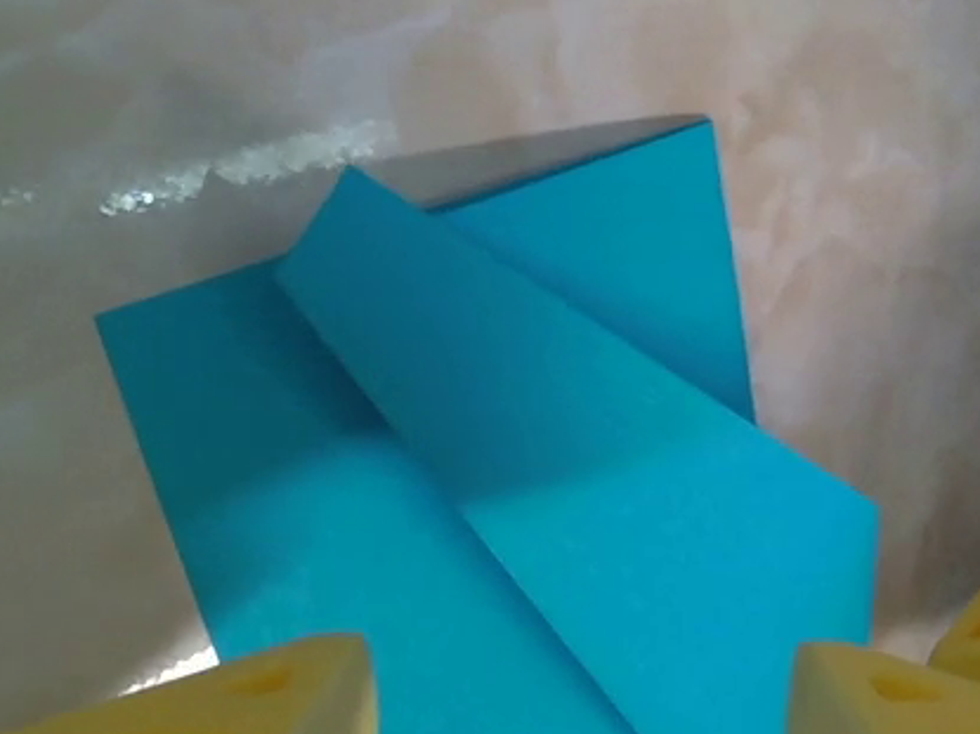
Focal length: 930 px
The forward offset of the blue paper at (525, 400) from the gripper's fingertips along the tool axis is 30 millimetres.
